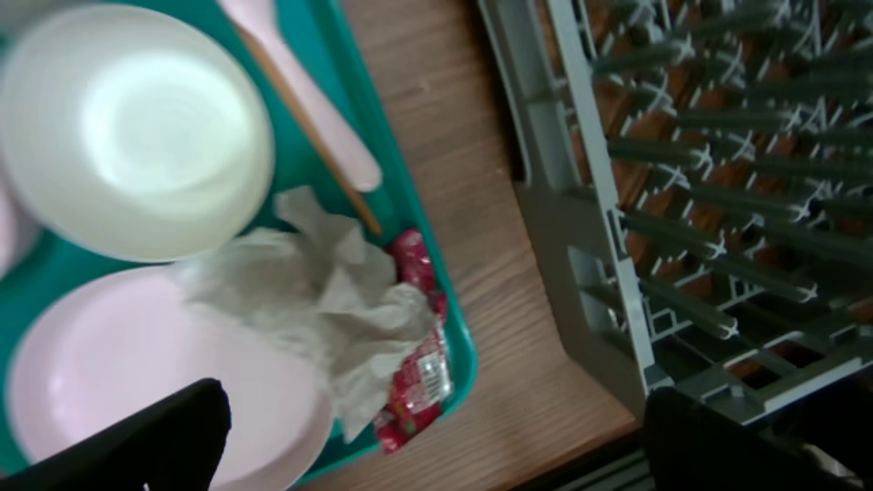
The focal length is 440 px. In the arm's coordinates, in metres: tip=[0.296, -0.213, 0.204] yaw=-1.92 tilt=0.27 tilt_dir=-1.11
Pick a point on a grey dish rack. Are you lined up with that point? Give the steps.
Grey dish rack: pixel (734, 74)
Spot straight below the gripper: (377, 219)
Error right in the picture ≈ 0.242 m
Error up in the picture ≈ 0.096 m
Picture right, in the arm's axes = (cos(yaw), sin(yaw)) = (cos(-1.92), sin(-1.92)) = (-0.342, -0.940)
Picture up, in the arm's axes = (-sin(yaw), cos(yaw)) = (0.940, -0.342)
Move = error right × picture right + error up × picture up = 0.242 × (-0.342, -0.940) + 0.096 × (0.940, -0.342) = (0.007, -0.260) m
Goal = tip + move = (0.296, -0.213) + (0.007, -0.260) = (0.303, -0.473) m
Distance to move = √(0.007² + (-0.260)²) = 0.260 m
Lined up (within 0.02 m)? 0.260 ≥ 0.02, so no
